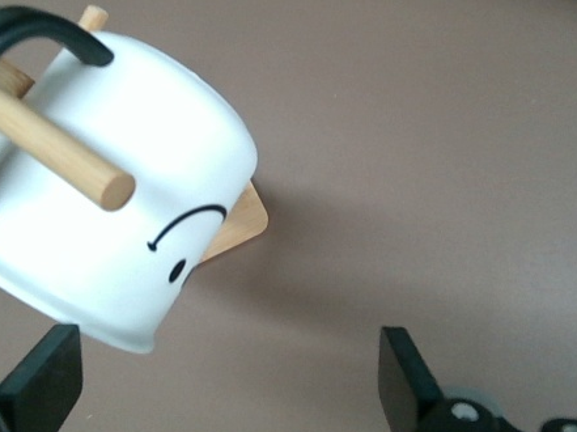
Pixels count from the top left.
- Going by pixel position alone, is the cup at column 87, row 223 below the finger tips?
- No.
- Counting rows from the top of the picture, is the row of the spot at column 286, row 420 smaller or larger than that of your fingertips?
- The row number is larger for the spot at column 286, row 420.
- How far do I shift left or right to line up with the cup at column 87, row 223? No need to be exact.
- 4 centimetres left, more or less.
